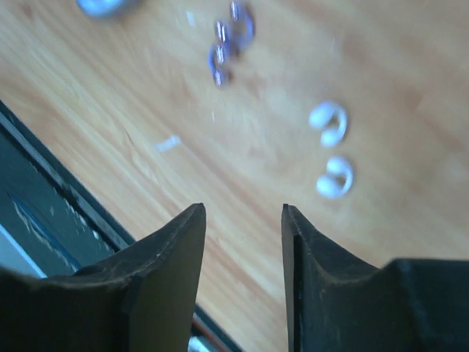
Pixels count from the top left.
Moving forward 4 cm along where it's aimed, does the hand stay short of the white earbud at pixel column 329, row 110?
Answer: Yes
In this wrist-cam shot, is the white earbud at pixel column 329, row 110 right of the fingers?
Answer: Yes
